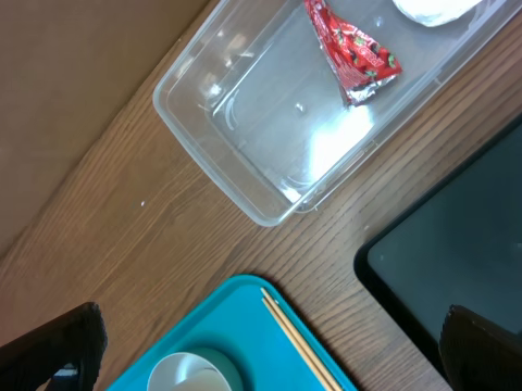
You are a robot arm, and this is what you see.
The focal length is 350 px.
<question>Is the red wrapper less than 20 inches from the gripper's fingertips?</question>
<answer>yes</answer>
<question>Calculate the tool-frame translation, excluding approach, that aligns the gripper with the wooden chopstick at <309, 356>. Roughly is fine. Tell me briefly.</question>
<answer>Move 2 inches right and 10 inches down.</answer>
<question>Please tell me the depth of the wooden chopstick at <309, 356> as seen from the camera. Roughly is fine. Tell me briefly.</question>
<answer>That's 16 inches.</answer>
